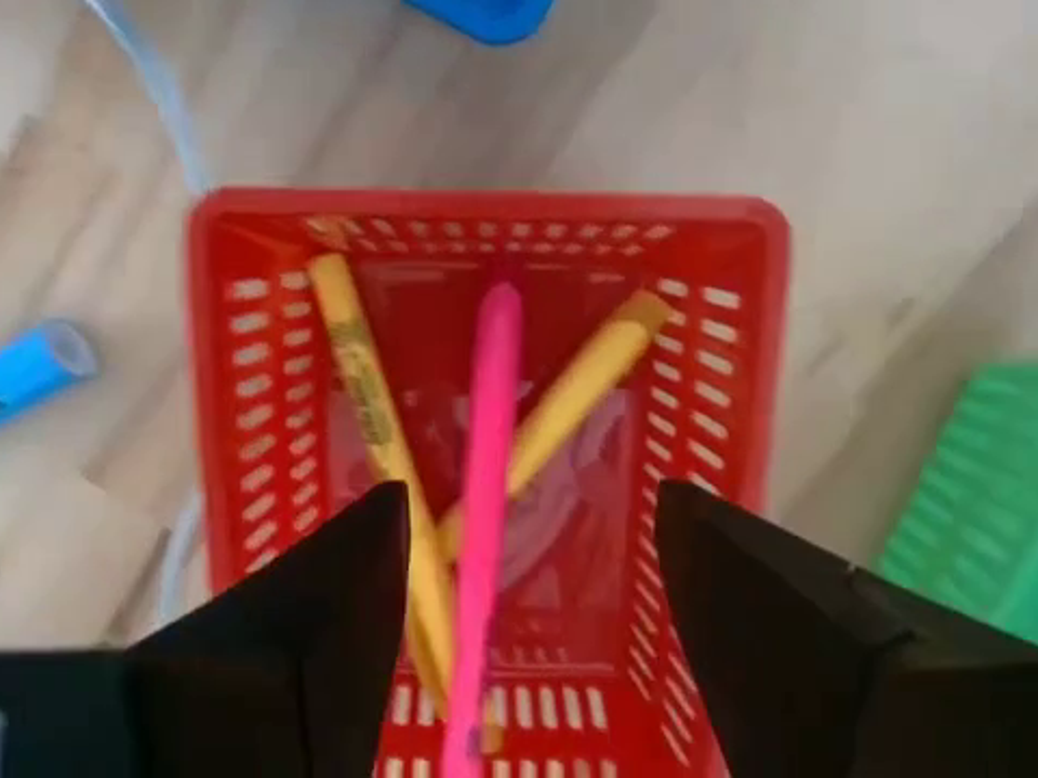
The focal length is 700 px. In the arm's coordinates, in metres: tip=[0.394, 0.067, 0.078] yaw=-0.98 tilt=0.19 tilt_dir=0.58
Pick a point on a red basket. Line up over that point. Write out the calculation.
Red basket: pixel (422, 329)
Where the gripper would land: (516, 430)
Gap right in the image ≈ -0.024 m
Gap up in the image ≈ 0.023 m
Image right, in the arm's axes = (cos(yaw), sin(yaw)) = (cos(-0.98), sin(-0.98)) = (0.557, -0.830)
Image up, in the arm's axes = (-sin(yaw), cos(yaw)) = (0.830, 0.557)
Move = gap right × image right + gap up × image up = -0.024 × (0.557, -0.830) + 0.023 × (0.830, 0.557) = (0.006, 0.033) m
Target = tip + move = (0.394, 0.067) + (0.006, 0.033) = (0.400, 0.100) m
Length of the move = √(0.006² + 0.033²) = 0.034 m
Lined up to begin with (within 0.02 m)? 0.034 ≥ 0.02, so no
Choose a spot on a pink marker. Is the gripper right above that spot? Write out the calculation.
Pink marker: pixel (487, 498)
Where the gripper would land: (516, 430)
Gap right in the image ≈ -0.007 m
Gap up in the image ≈ -0.016 m
Image right, in the arm's axes = (cos(yaw), sin(yaw)) = (cos(-0.98), sin(-0.98)) = (0.557, -0.830)
Image up, in the arm's axes = (-sin(yaw), cos(yaw)) = (0.830, 0.557)
Move = gap right × image right + gap up × image up = -0.007 × (0.557, -0.830) + (-0.016) × (0.830, 0.557) = (-0.017, -0.003) m
Target = tip + move = (0.394, 0.067) + (-0.017, -0.003) = (0.377, 0.064) m
Length of the move = √((-0.017)² + (-0.003)²) = 0.017 m
Lined up (within 0.02 m)? 0.017 < 0.02, so yes
